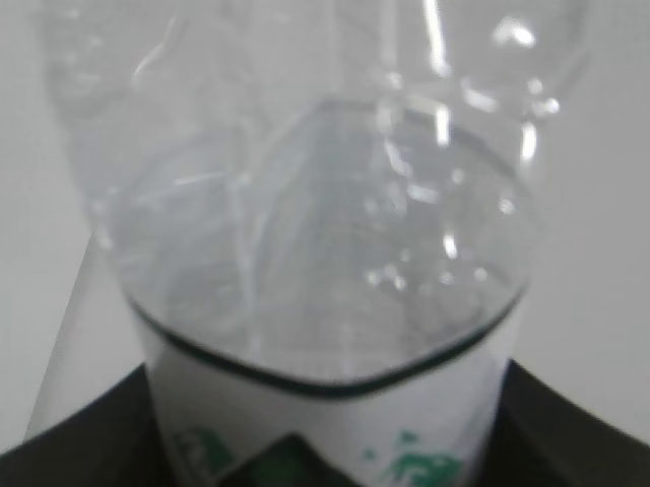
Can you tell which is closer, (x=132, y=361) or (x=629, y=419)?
(x=629, y=419)

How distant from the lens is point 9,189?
0.434 metres

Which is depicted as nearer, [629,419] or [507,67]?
[629,419]

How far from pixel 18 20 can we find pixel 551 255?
510mm

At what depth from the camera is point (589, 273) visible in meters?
0.423

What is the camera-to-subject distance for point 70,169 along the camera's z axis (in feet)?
1.688

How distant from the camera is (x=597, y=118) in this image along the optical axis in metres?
0.454

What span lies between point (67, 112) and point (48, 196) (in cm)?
9.1

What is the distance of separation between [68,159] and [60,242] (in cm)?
8.5

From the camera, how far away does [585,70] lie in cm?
47.1

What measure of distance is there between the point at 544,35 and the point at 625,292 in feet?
0.857

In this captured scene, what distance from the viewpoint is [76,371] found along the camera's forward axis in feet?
1.618

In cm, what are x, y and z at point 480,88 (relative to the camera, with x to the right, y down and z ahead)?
(15.5, -13.8, 50.6)

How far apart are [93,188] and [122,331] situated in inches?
6.04

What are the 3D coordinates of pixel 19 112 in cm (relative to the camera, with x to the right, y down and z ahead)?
(-27.2, -10.0, 44.4)

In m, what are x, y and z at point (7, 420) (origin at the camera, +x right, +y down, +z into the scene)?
(-0.278, 0.170, 0.436)

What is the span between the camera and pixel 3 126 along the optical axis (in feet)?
1.396

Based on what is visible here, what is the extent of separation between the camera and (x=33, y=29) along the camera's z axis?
45.7 centimetres

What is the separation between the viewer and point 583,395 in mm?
398

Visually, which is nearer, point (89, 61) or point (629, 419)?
point (629, 419)

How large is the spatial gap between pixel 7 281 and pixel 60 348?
0.332 ft
